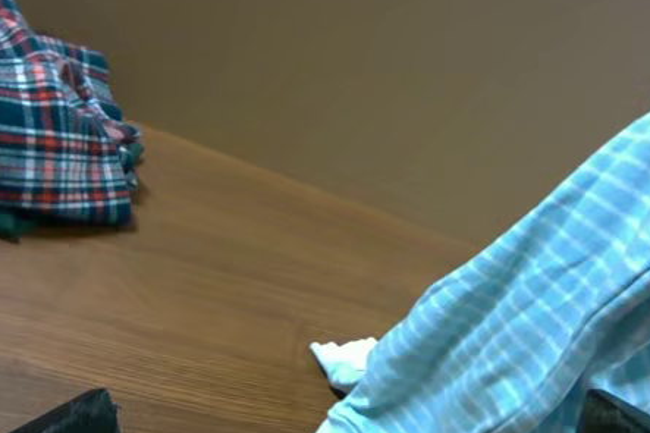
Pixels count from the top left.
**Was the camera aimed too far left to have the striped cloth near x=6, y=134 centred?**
no

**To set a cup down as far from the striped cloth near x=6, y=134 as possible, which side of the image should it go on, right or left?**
right

